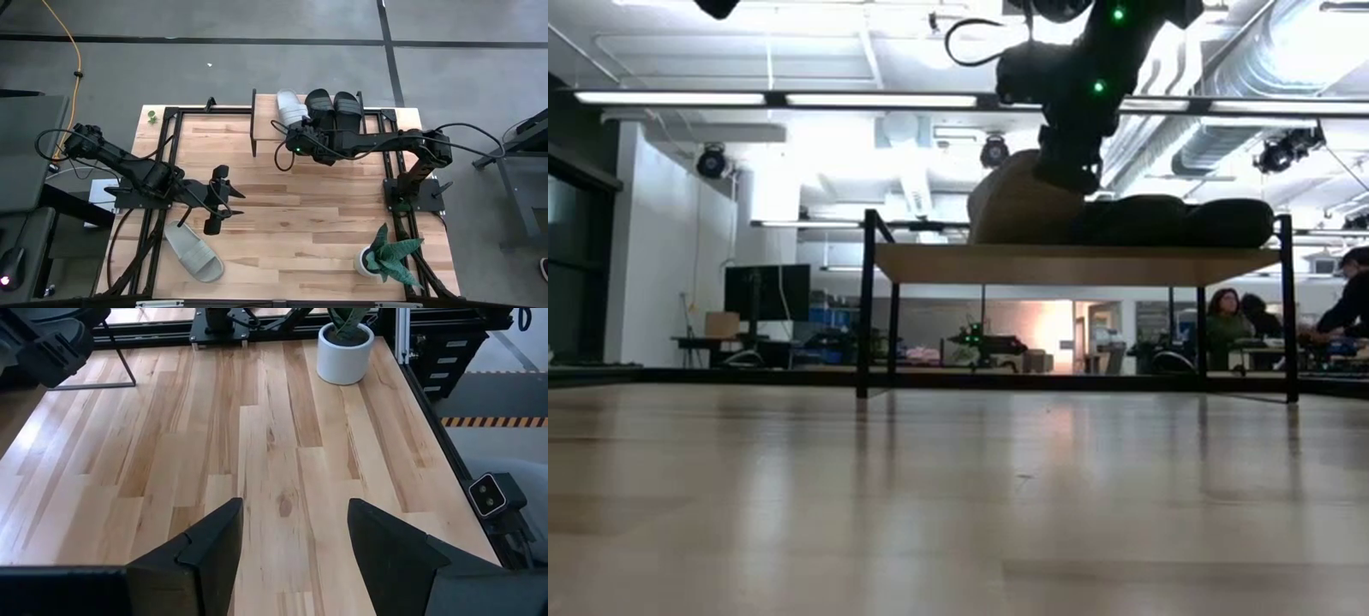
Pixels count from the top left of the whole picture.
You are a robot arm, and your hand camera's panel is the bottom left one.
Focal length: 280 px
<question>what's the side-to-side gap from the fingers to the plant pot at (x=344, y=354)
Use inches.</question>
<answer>Around 4.1 in right.</answer>
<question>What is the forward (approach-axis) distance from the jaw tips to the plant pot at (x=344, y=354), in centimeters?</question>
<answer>Approx. 40.9 cm.</answer>
